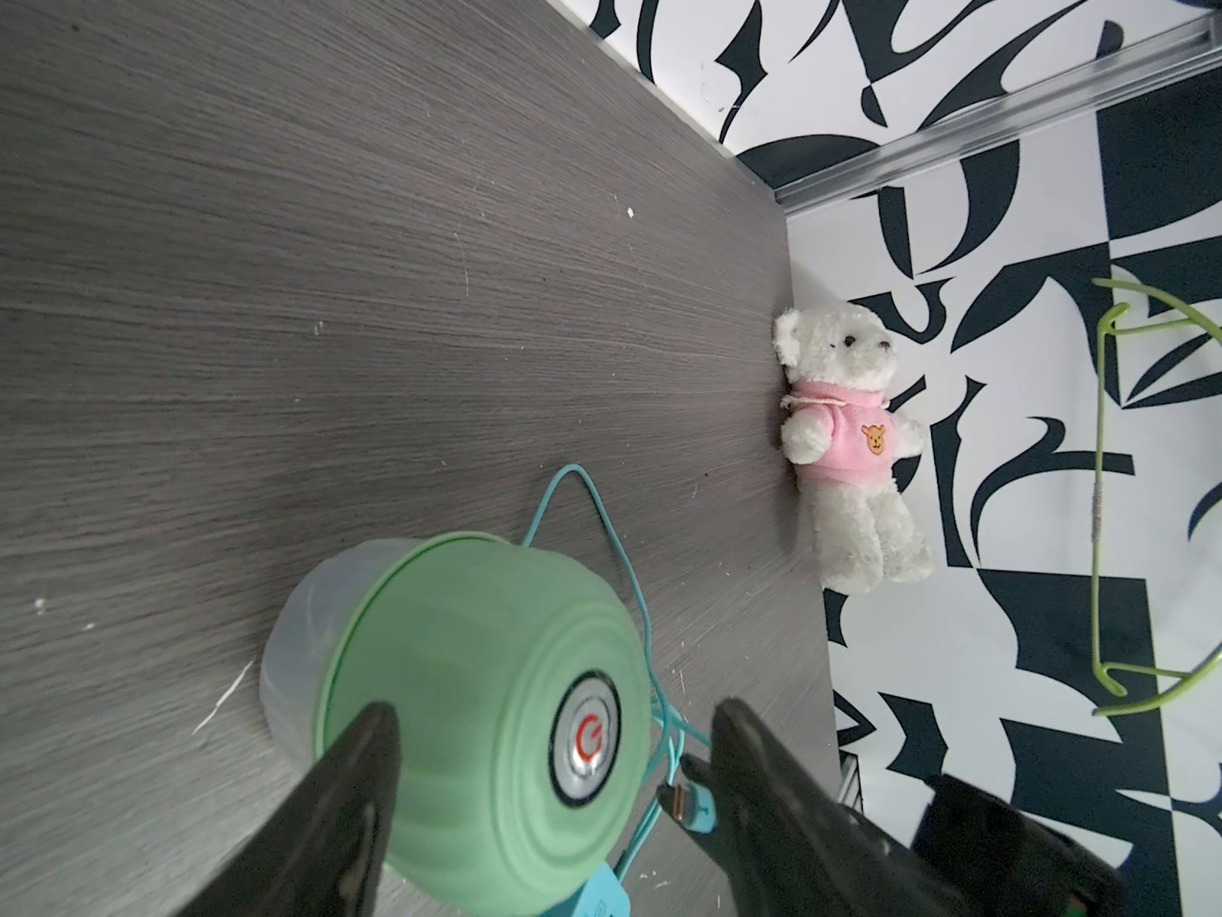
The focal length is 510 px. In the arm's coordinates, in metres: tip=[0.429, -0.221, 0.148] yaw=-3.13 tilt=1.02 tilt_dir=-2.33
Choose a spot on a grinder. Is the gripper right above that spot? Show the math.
Grinder: at (480, 682)
Spot straight below the gripper: (464, 705)
Offset right in the picture ≈ 0.004 m
Offset up in the picture ≈ 0.004 m
Picture right, in the arm's axes = (cos(yaw), sin(yaw)) = (cos(-3.13), sin(-3.13)) = (-1.000, -0.012)
Picture up, in the arm's axes = (-sin(yaw), cos(yaw)) = (0.012, -1.000)
Move = offset right × picture right + offset up × picture up = 0.004 × (-1.000, -0.012) + 0.004 × (0.012, -1.000) = (-0.004, -0.004) m
Goal = tip + move = (0.429, -0.221) + (-0.004, -0.004) = (0.425, -0.225) m
Distance to move = √((-0.004)² + (-0.004)²) = 0.006 m
Lined up (within 0.02 m)? 0.006 < 0.02, so yes
